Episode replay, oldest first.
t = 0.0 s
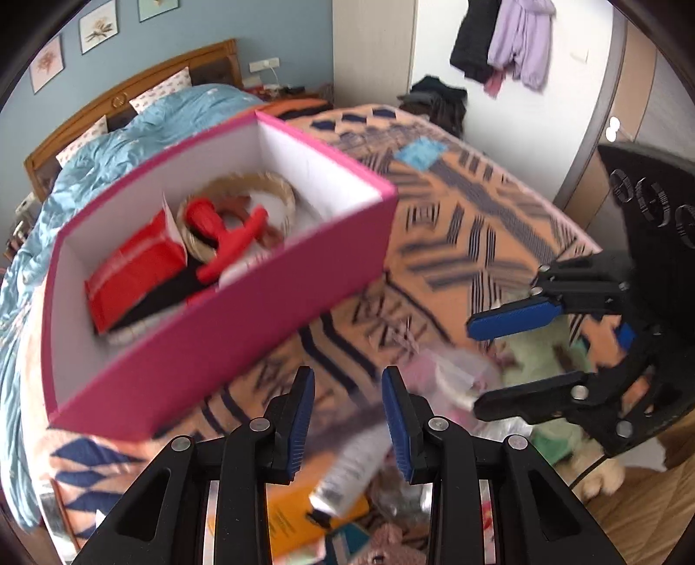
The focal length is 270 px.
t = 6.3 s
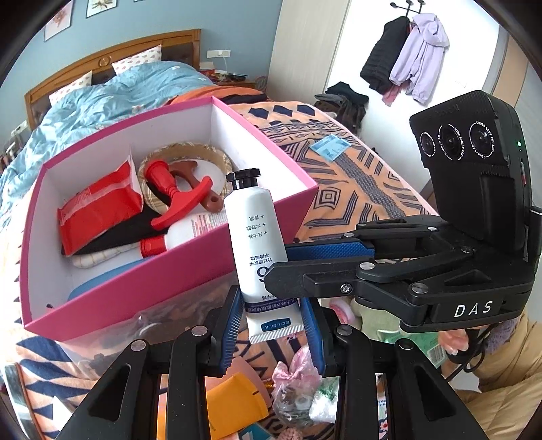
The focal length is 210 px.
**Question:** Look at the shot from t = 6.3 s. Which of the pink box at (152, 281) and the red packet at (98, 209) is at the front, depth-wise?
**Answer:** The pink box

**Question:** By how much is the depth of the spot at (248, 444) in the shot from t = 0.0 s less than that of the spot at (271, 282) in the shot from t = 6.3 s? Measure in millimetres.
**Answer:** 31 mm

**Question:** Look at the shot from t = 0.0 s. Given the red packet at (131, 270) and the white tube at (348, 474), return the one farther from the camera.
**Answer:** The red packet

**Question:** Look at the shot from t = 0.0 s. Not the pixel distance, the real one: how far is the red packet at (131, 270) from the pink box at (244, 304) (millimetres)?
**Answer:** 196 mm

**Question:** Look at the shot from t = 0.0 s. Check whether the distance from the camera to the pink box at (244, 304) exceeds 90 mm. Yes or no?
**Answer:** Yes

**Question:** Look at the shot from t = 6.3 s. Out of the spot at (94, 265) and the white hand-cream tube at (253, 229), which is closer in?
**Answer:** The white hand-cream tube at (253, 229)

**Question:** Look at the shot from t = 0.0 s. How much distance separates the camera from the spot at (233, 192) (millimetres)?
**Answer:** 311 mm

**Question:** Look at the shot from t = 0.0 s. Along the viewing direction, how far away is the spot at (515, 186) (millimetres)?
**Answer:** 363 mm

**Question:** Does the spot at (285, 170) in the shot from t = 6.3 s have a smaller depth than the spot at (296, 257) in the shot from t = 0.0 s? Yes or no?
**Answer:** No

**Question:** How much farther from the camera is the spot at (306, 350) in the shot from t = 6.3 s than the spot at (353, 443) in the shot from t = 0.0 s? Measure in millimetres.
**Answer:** 29 mm

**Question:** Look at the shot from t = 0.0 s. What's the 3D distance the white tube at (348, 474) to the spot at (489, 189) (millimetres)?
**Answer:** 418 mm

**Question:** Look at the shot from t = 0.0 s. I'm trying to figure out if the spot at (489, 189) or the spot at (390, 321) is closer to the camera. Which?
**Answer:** The spot at (390, 321)

